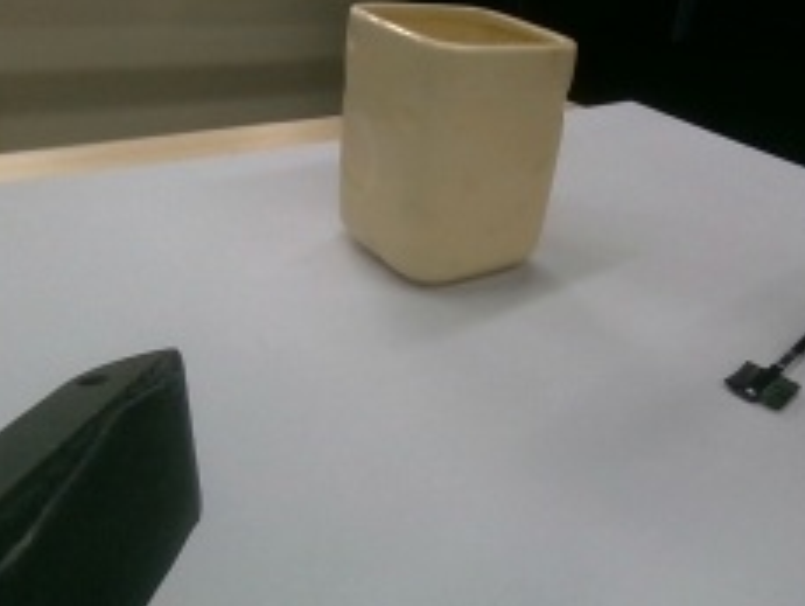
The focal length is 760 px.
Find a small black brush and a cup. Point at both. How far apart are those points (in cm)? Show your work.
Small black brush: at (796, 348), depth ~ 34.7 cm
Cup: at (453, 141), depth ~ 31.1 cm
Gap across the image ~ 17.8 cm
Depth gap = 34.7 - 31.1 = 3.6 cm
Total distance = sqrt(gap across the image**2 + depth gap**2) = sqrt(17.8**2 + 3.6**2) = 18.2 cm
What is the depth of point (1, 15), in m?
1.281
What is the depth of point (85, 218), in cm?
36.4
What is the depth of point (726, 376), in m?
0.326
